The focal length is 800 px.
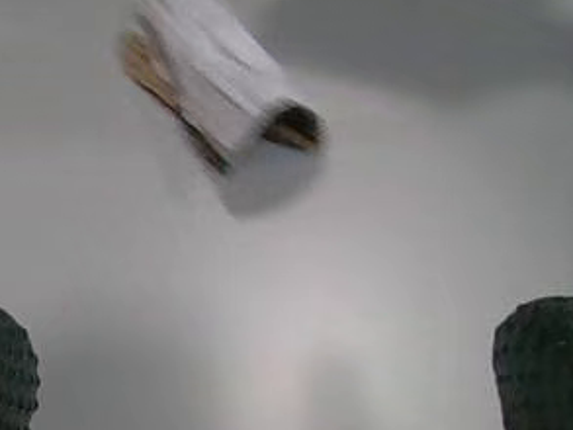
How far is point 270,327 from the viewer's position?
0.711 ft

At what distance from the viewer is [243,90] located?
0.25m

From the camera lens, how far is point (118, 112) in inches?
10.82

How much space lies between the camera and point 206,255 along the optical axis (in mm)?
233

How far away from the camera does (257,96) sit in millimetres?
252

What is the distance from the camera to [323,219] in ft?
0.79

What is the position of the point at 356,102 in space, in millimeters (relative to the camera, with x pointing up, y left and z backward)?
(37, -22, -276)

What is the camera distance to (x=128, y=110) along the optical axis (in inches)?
10.84

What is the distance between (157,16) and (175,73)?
0.095ft

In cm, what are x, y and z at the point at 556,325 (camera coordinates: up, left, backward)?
(-1.2, -3.0, -9.2)

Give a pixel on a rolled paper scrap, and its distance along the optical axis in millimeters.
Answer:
(216,71), 260 millimeters

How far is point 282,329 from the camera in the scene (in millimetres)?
217
